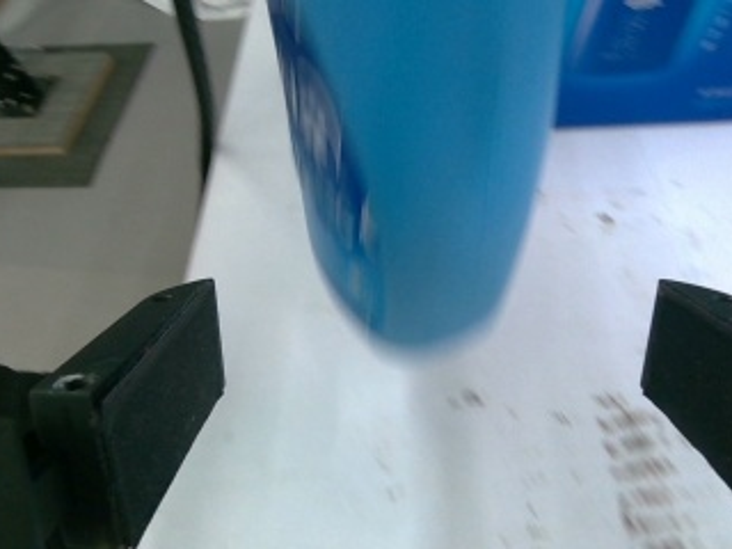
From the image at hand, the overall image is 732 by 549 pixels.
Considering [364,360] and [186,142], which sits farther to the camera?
[186,142]

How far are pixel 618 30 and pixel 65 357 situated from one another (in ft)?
3.58

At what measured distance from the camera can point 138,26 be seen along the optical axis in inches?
63.91

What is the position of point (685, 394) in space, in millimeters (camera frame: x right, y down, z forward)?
(57, 21, 86)

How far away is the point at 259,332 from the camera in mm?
281

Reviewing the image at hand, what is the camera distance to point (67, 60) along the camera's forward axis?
1510mm

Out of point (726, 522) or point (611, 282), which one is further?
point (611, 282)

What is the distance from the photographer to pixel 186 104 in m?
1.40

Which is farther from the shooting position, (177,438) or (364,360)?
(364,360)

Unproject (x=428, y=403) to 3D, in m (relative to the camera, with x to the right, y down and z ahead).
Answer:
(0.032, 0.065, 0.250)

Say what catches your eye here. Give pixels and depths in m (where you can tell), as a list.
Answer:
- bottle (417,161)
- box (689,56): 0.291 m

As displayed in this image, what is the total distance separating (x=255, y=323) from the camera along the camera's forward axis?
28.4 cm

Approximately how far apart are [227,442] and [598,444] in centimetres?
18.0

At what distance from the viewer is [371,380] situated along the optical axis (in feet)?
0.85

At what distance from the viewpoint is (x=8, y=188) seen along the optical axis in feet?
4.21

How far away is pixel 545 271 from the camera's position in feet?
0.93

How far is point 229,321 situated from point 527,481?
0.18 meters

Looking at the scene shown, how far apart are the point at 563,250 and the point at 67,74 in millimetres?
1641
